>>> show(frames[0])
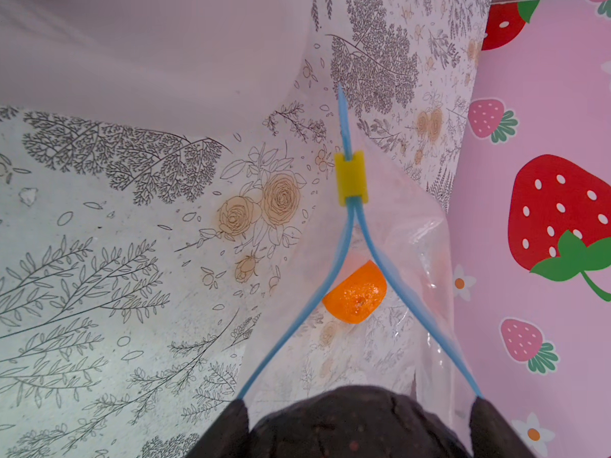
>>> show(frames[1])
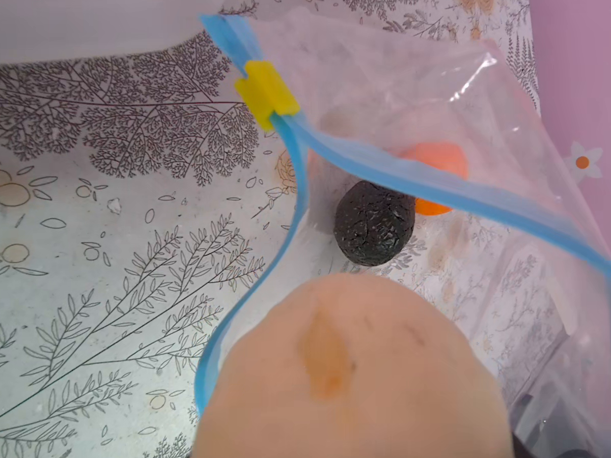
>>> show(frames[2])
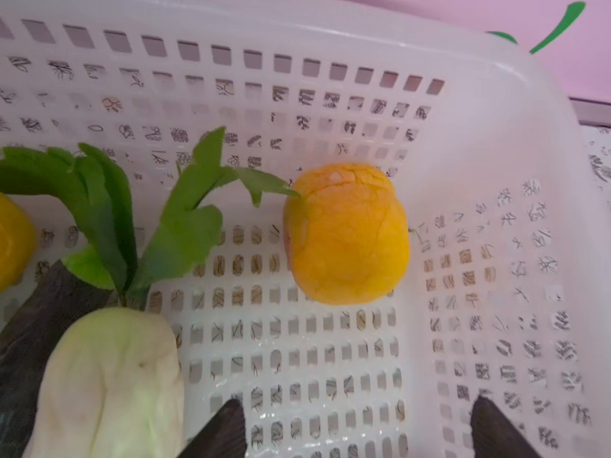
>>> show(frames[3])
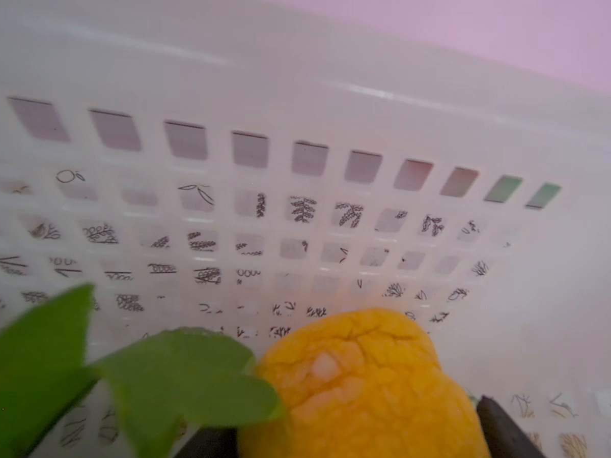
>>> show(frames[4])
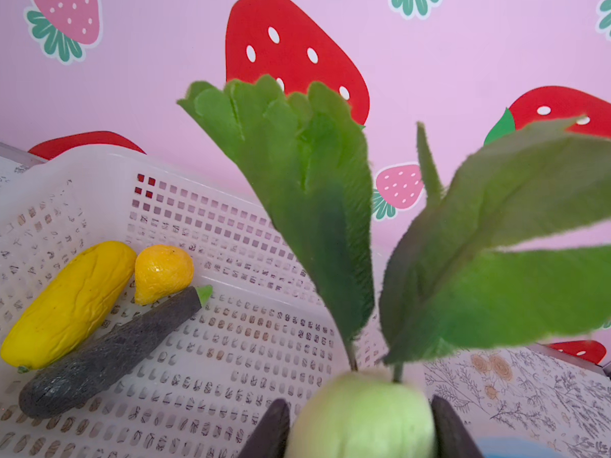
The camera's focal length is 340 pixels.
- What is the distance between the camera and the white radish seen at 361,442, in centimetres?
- 7.1 cm
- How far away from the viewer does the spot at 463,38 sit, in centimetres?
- 33.9 cm
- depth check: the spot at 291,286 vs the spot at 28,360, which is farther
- The spot at 291,286
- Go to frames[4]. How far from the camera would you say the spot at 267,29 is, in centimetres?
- 37.5 cm
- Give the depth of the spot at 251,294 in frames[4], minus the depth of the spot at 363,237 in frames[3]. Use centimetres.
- 32.8 cm
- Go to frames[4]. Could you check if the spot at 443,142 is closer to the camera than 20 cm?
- No
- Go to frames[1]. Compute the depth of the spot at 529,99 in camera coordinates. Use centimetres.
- 42.1 cm
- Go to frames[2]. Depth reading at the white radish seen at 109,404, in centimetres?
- 13.7 cm
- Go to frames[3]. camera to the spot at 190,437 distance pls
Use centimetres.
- 8.2 cm
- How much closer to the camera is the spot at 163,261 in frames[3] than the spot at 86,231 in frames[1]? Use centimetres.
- 10.3 cm
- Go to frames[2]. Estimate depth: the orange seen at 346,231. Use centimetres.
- 14.0 cm
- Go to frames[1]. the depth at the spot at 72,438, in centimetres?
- 18.8 cm
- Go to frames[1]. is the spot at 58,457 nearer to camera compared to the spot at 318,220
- Yes
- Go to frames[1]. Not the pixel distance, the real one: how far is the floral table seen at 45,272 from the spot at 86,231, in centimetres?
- 2.3 cm
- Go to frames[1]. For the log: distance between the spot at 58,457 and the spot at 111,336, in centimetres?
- 5.4 cm
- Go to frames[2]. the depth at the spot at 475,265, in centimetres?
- 15.2 cm
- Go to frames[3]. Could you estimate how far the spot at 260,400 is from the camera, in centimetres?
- 7.2 cm
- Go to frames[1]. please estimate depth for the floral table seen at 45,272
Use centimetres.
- 18.0 cm
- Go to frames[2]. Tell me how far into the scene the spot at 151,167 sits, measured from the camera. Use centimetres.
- 17.1 cm
